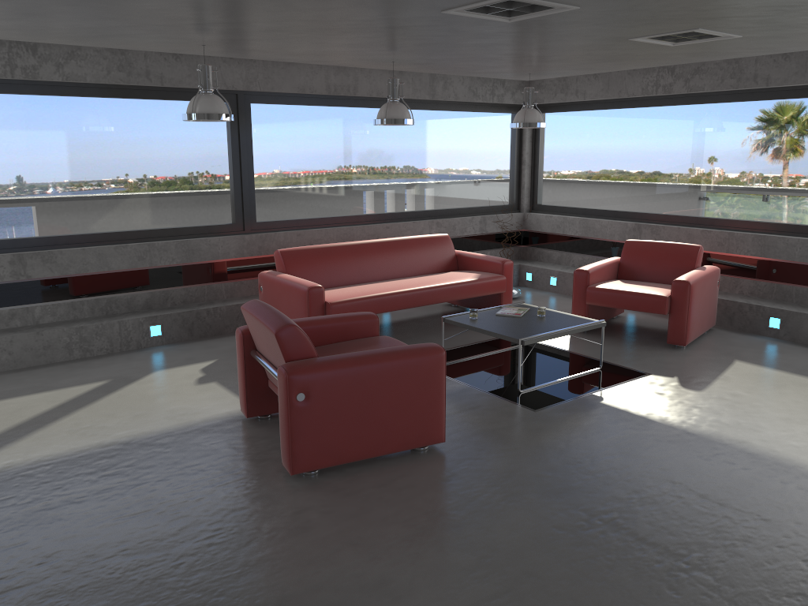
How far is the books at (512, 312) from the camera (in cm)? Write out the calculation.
Edges: (496, 314), (529, 308)
Physical size ≈ 30.2 cm
Apparent size = √((529 − 496)² + (314 − 308)²) = 34 px
Focal length ≈ 700 px
Distance = focal length × physical size / apparent size = 700 × 30.2 / 34 = 621.8 cm
